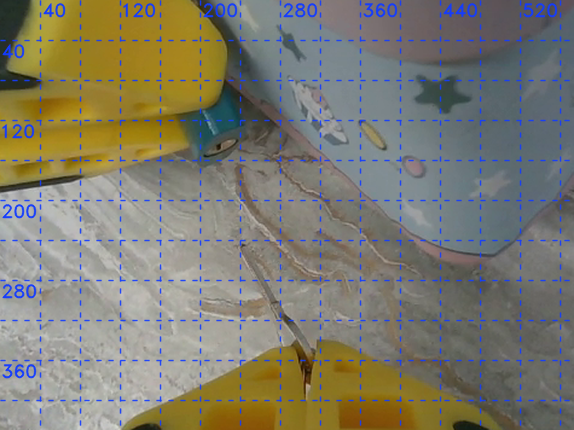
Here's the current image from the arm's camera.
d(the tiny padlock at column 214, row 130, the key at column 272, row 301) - 6.9 centimetres
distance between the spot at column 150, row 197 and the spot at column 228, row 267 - 4.3 centimetres
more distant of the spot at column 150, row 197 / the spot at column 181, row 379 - The spot at column 150, row 197
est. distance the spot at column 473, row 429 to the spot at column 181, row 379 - 11.1 centimetres
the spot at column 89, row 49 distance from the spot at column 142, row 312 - 11.0 centimetres
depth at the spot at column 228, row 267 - 16.0 centimetres
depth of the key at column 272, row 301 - 15.2 centimetres
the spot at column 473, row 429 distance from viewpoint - 6.2 centimetres
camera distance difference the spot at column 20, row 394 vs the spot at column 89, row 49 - 9.6 centimetres
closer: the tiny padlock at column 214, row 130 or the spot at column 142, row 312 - The tiny padlock at column 214, row 130
